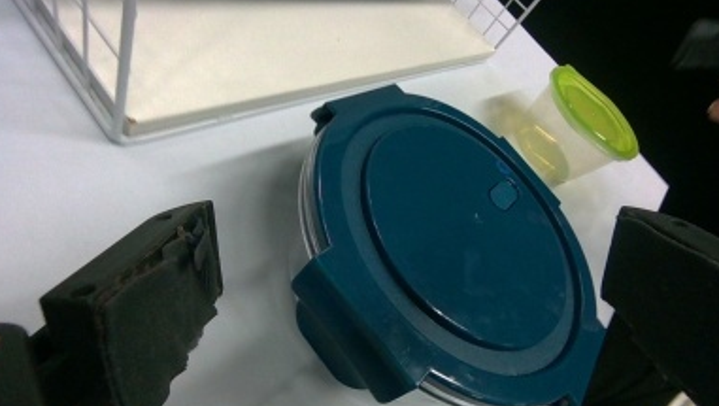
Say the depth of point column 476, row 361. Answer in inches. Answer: About 5.4 in
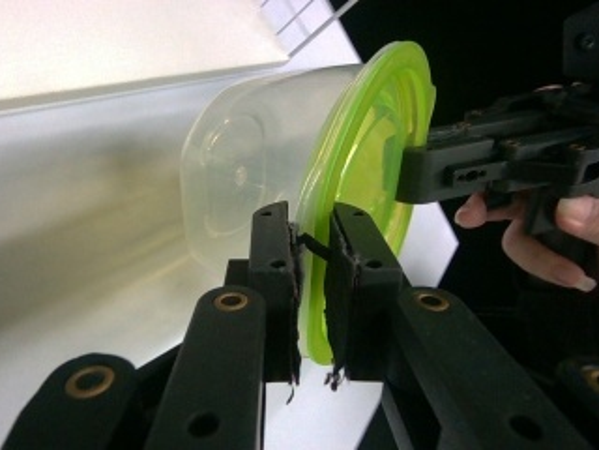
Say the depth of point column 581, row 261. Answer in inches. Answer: About 9.1 in
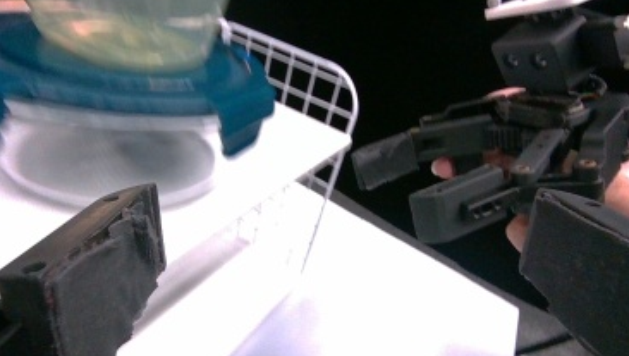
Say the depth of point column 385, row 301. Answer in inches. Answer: About 17.9 in
